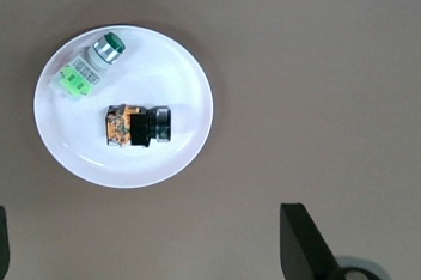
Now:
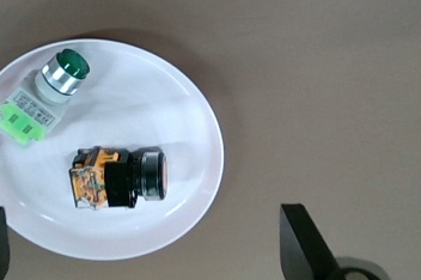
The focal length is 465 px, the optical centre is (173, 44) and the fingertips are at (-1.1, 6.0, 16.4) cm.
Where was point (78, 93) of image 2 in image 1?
[115, 64]
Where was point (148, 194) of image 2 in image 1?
[160, 137]
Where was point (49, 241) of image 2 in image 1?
[84, 173]
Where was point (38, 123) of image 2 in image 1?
[88, 82]
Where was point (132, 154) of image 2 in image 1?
[148, 110]
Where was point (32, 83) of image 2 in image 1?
[86, 54]
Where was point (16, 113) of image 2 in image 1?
[73, 74]
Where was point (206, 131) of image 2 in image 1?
[201, 96]
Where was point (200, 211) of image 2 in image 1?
[193, 154]
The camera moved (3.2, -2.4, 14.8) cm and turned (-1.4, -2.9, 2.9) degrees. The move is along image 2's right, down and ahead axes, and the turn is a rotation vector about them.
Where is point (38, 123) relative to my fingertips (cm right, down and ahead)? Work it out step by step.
In image 1: (88, 82)
Lens distortion: small
With the camera's turn undone = (88, 82) rotated by (1.4, 2.9, -2.9) degrees = (114, 74)
Shift in x = 114 - 38 = 76 px
Pixels from centre = 114 - 173 = -59 px
Depth = (focal length * move right - pixels from centre * move ahead) / shift = (465 * 3.2 - (-59) * 14.8) / 76 = (1488 - (-873.2)) / 76 = 2361.2 / 76 = 31.1 cm
Right of the camera = (x - centre x) * depth / focal length = (38 - 173) * 31.1 / 465 = -9.0 cm
Down from the camera = (y - centre y) * depth / focal length = (123 - 44) * 31.1 / 465 = 5.3 cm
From the fingertips = (right, down, depth) - fingertips = (-9.0, 5.3, 31.1) - (-1.1, 6.0, 16.4) = (-7.9, -0.7, 14.7) cm
Between the fingers? no
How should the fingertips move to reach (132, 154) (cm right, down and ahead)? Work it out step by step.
In image 1: (148, 110)
Lens distortion: small
With the camera's turn undone = (148, 110) rotated by (1.4, 2.9, -2.9) degrees = (175, 99)
Shift in y = 99 - 154 = -55 px
Pixels from centre = 99 - 44 = 55 px
Depth = (focal length * move down - pixels from centre * move ahead) / shift = (465 * (-2.4) - 55 * 14.8) / (-55) = (-1116 - 814) / (-55) = -1930 / (-55) = 35.1 cm
Right of the camera = (x - centre x) * depth / focal length = (132 - 173) * 35.1 / 465 = -3.1 cm
Down from the camera = (y - centre y) * depth / focal length = (154 - 44) * 35.1 / 465 = 8.3 cm
From the fingertips = (right, down, depth) - fingertips = (-3.1, 8.3, 35.1) - (-1.1, 6.0, 16.4) = (-2.0, 2.3, 18.7) cm
Between the fingers? no
